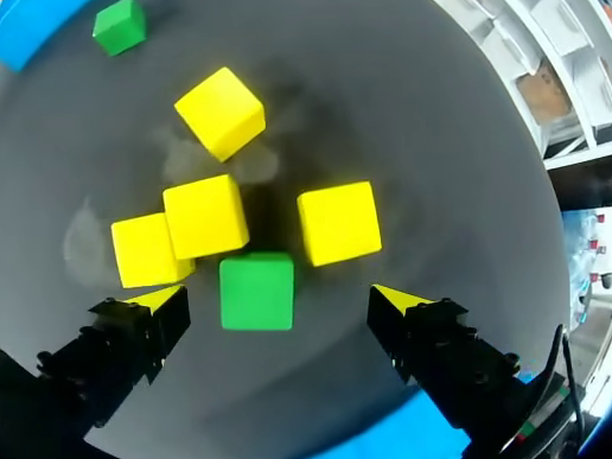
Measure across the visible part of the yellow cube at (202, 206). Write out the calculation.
Physical size: about 2.9 cm
Endpoints: (197, 181), (213, 253)
Size in pixels = sqrt((213 - 197)^2 + (253 - 181)^2) = 74 px
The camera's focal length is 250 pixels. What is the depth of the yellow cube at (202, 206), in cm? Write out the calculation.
Depth = focal length * physical size / size in pixels = 250 * 2.9 / 74 = 9.8 cm
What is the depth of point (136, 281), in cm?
9.2
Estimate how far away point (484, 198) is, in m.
0.13
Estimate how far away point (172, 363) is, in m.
0.12
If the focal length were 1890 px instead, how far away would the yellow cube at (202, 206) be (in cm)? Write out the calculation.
Depth = focal length * physical size / size in pixels = 1890 * 2.9 / 74 = 74.1 cm
